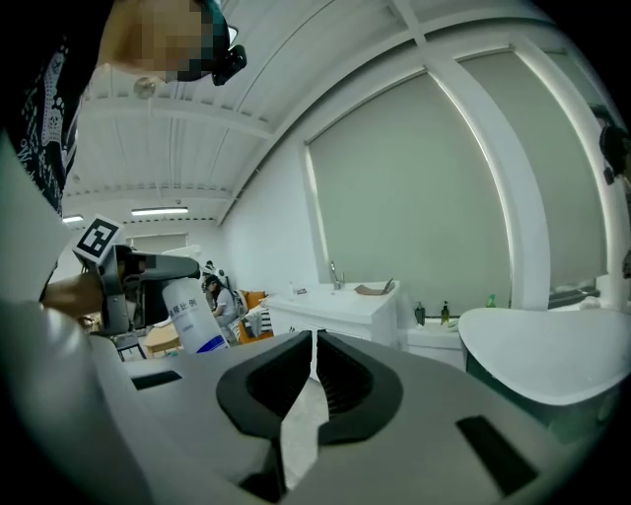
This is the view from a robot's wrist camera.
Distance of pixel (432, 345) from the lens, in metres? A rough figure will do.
0.76 m

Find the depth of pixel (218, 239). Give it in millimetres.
3955 mm

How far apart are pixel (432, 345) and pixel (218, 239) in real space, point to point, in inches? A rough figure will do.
197 in

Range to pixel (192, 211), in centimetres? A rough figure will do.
315 cm

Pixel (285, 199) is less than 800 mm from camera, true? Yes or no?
No

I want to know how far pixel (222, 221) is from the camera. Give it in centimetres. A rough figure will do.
394 cm

